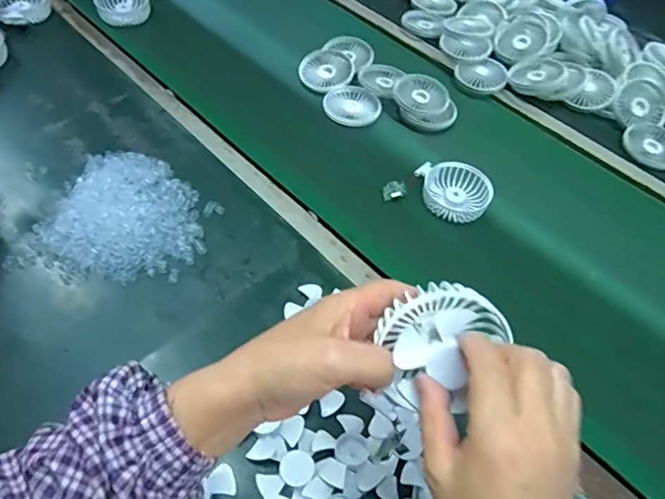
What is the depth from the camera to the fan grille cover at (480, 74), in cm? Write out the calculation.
Edge pixels: (454, 76), (507, 76)
Real size across the view ~ 9.3 cm
Size in pixels = 507 - 454 = 53 px
Focal length ~ 520 px
Distance from the camera = focal length * real size / size in pixels = 520 * 9.3 / 53 = 91.2 cm
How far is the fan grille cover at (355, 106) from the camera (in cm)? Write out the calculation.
Edge pixels: (322, 106), (382, 106)
Real size across the view ~ 9.7 cm
Size in pixels = 382 - 322 = 60 px
Distance from the camera = focal length * real size / size in pixels = 520 * 9.7 / 60 = 84.1 cm
